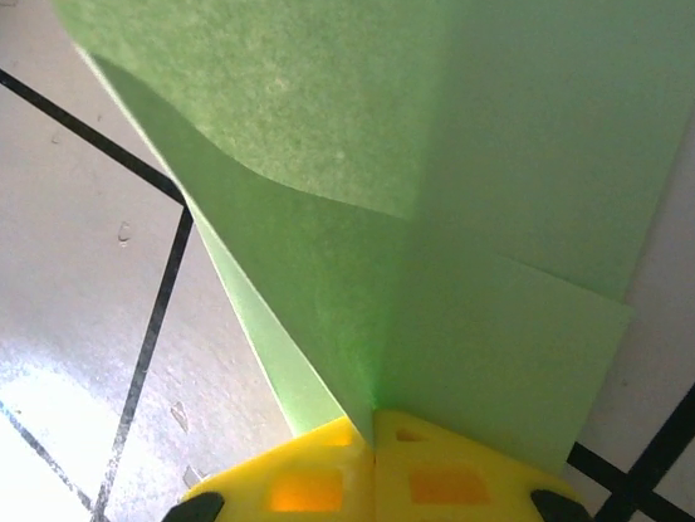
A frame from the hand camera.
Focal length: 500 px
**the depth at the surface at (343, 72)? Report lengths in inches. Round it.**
Maybe 3in.

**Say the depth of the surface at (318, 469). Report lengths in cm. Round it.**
That's 7cm.

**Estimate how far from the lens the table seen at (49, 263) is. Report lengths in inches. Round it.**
Maybe 6in.

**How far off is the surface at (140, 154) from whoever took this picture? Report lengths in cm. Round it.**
It's about 12cm away.

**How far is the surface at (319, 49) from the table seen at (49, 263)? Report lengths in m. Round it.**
My estimate is 0.10m.

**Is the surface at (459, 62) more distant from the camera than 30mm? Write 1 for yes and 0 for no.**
1

